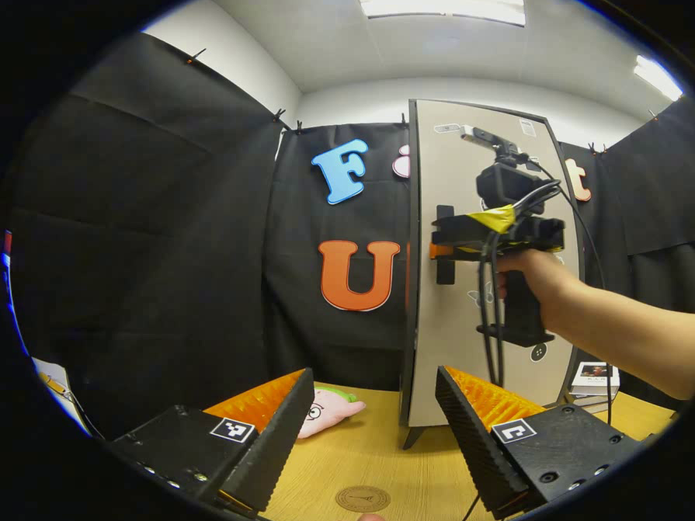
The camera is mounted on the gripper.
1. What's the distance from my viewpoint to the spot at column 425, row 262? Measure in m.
about 0.427 metres
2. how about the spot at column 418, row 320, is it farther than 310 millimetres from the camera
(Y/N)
Y
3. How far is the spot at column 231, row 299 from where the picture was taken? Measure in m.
about 0.852 metres
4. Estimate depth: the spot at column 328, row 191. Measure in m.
about 1.036 metres
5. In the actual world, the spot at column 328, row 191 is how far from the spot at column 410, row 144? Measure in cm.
about 61.2 centimetres
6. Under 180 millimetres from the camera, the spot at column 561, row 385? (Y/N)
N
